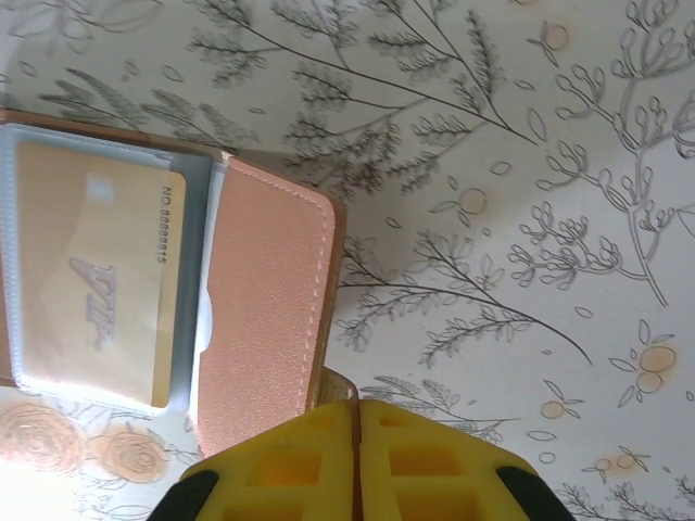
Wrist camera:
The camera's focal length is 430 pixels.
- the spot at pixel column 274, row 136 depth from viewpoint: 0.140 meters.
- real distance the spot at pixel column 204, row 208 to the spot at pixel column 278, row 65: 0.052 meters.
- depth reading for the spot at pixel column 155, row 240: 0.136 meters.
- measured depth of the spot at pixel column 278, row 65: 0.134 meters.
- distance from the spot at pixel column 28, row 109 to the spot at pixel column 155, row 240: 0.063 meters.
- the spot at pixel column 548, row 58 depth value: 0.130 meters.
